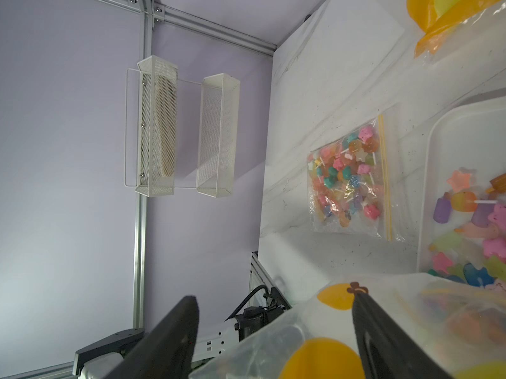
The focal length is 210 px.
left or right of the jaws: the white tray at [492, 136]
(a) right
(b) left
(a)

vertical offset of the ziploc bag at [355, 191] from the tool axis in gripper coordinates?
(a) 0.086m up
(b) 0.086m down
(b)

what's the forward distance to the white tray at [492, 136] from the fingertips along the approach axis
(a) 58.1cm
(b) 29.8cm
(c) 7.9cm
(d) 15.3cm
(d)

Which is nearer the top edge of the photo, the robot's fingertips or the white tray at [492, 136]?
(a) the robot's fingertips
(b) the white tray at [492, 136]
(b)

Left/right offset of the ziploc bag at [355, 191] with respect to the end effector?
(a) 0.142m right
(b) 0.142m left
(a)

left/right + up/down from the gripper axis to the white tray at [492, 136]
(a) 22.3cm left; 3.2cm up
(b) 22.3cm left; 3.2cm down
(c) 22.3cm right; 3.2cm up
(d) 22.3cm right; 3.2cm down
(c)

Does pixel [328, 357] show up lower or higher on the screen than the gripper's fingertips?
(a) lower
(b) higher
(a)

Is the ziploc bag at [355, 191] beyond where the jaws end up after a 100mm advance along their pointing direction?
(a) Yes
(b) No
(a)

